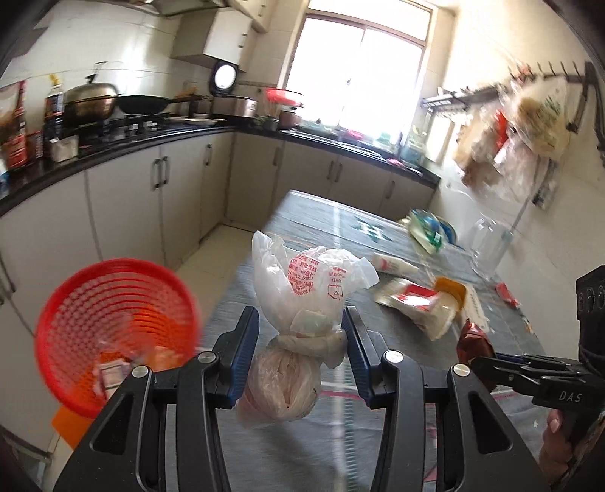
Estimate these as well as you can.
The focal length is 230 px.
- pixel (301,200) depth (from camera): 57cm
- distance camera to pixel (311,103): 174cm
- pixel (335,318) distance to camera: 10cm
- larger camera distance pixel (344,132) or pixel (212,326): pixel (344,132)
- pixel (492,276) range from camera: 53cm
